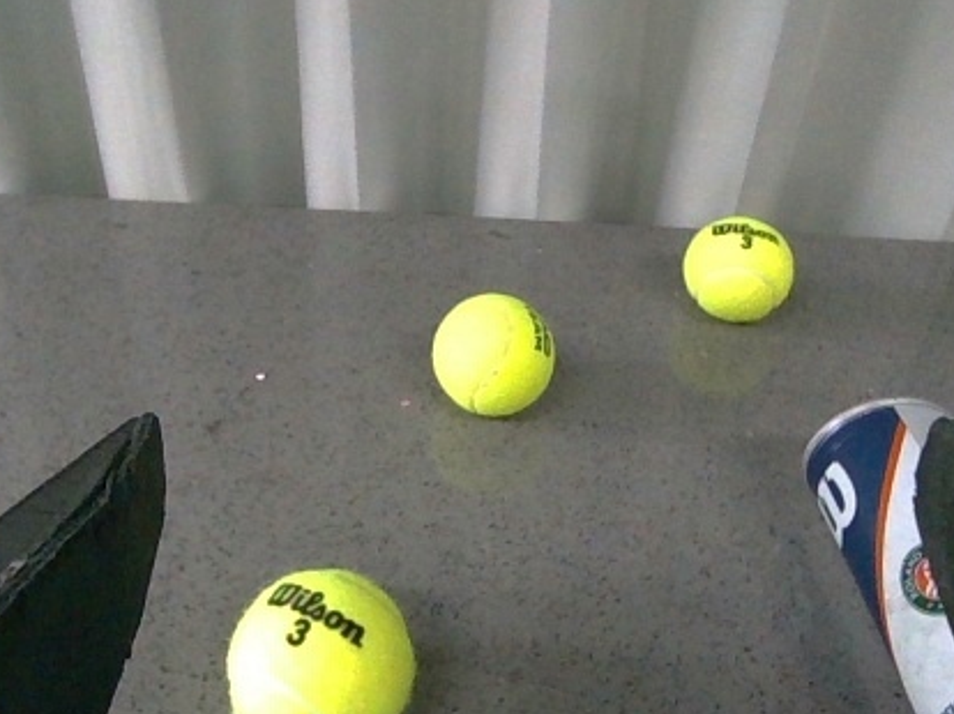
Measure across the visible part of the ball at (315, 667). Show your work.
Real size ≈ 6.6 cm
Opposite edges: (226, 667), (413, 667)
Size in pixels = 413 - 226 = 187 px
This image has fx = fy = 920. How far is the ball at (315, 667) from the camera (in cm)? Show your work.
Depth = focal length * real size / size in pixels = 920 * 6.6 / 187 = 32.5 cm
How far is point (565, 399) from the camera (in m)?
0.531
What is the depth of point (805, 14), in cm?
62.7
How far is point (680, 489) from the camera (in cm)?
47.4
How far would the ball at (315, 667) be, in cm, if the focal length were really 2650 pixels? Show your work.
Depth = focal length * real size / size in pixels = 2650 * 6.6 / 187 = 93.5 cm
